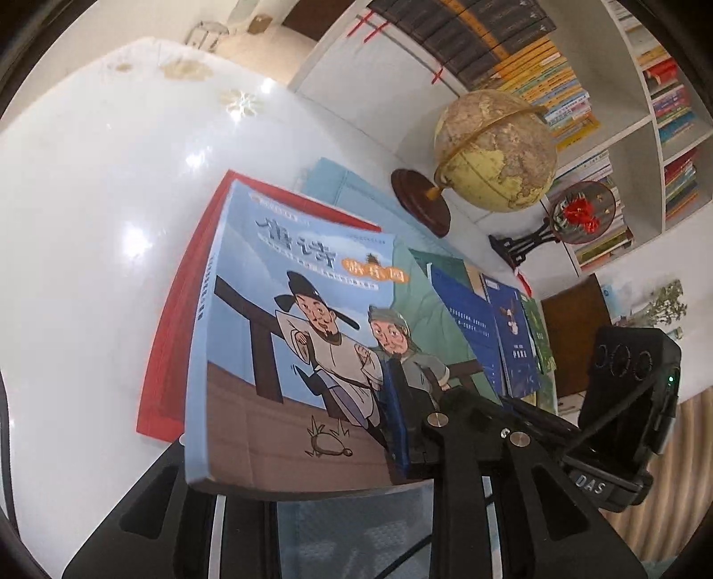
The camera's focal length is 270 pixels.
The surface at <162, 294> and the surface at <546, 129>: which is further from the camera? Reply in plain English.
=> Of the two, the surface at <162, 294> and the surface at <546, 129>, the farther is the surface at <546, 129>.
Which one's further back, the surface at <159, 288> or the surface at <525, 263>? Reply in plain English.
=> Ranking the surface at <159, 288> and the surface at <525, 263> by depth, the farther comes out as the surface at <525, 263>.
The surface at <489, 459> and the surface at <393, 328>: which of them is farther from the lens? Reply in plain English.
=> When the surface at <489, 459> and the surface at <393, 328> are compared by camera distance, the farther is the surface at <393, 328>.
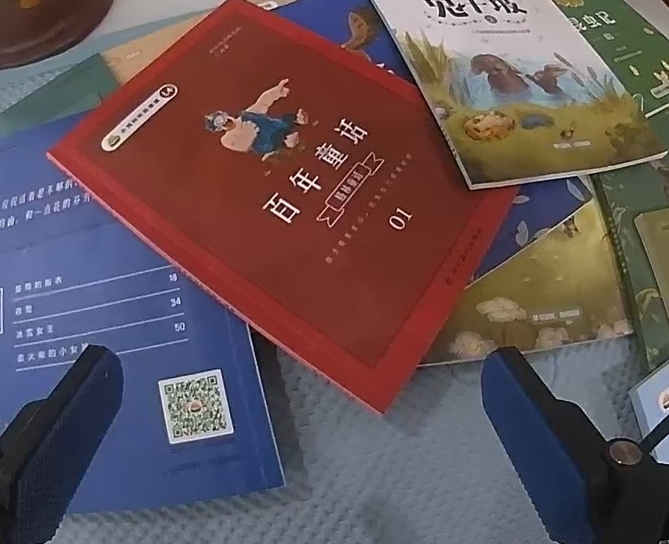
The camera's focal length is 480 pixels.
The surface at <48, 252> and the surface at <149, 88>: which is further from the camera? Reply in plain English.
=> Of the two, the surface at <48, 252> and the surface at <149, 88>, the farther is the surface at <149, 88>.
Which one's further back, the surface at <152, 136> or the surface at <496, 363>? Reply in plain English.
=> Ranking the surface at <152, 136> and the surface at <496, 363> by depth, the farther comes out as the surface at <152, 136>.
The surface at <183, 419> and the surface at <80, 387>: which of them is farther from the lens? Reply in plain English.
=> When the surface at <183, 419> and the surface at <80, 387> are compared by camera distance, the farther is the surface at <183, 419>.
